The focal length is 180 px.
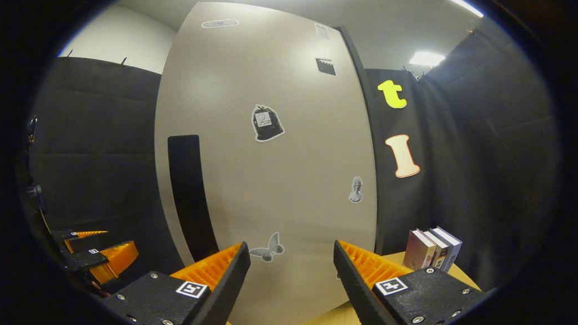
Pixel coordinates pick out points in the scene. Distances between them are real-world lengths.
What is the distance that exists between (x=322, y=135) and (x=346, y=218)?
186 millimetres

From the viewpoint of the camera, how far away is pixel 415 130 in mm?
959

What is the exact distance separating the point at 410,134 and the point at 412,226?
665 millimetres

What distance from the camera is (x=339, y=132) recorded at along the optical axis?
0.318 m

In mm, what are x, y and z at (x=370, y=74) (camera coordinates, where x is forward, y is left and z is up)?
(1171, -663, 809)

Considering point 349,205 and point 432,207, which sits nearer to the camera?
point 349,205

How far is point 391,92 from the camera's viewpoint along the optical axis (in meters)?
1.086

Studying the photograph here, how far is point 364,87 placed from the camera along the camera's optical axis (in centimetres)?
31.9

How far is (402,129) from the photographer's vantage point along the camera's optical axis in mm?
992

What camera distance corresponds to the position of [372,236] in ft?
1.062

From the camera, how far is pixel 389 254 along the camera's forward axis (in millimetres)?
787

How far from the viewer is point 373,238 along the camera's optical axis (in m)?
0.323

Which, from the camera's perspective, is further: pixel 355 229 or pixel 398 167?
pixel 398 167

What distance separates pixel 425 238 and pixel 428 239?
0.058ft

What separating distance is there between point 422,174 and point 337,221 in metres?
0.912

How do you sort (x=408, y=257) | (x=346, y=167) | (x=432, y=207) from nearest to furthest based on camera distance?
1. (x=346, y=167)
2. (x=408, y=257)
3. (x=432, y=207)

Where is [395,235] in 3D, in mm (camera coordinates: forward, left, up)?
(813, -615, -478)
